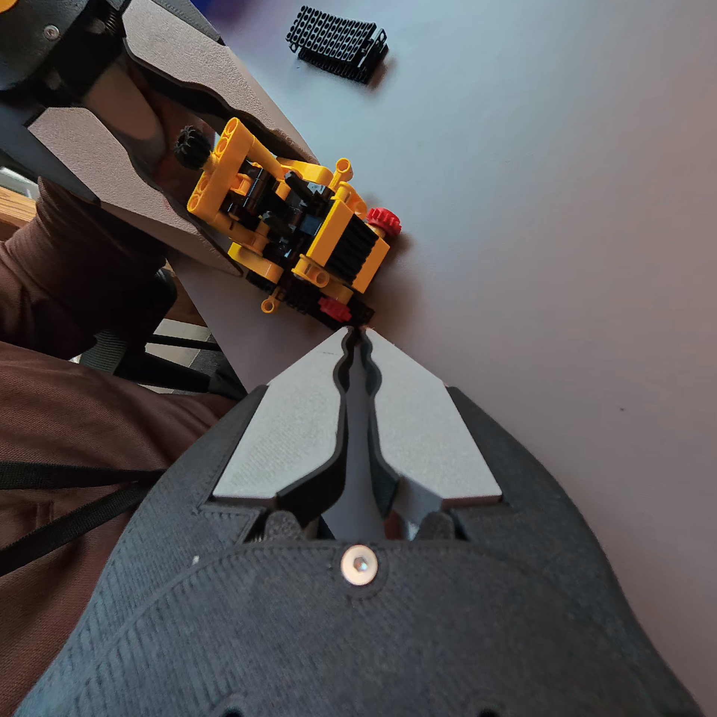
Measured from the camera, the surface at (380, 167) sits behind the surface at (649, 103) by 2.1in.
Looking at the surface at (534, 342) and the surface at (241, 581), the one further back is the surface at (534, 342).
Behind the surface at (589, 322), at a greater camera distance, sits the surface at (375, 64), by 2.3in.
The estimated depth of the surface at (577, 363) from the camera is 4.4in.
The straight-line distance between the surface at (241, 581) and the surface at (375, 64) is 9.3in.
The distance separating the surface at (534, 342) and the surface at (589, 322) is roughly 0.7in.
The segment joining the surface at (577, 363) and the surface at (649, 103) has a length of 3.8in.
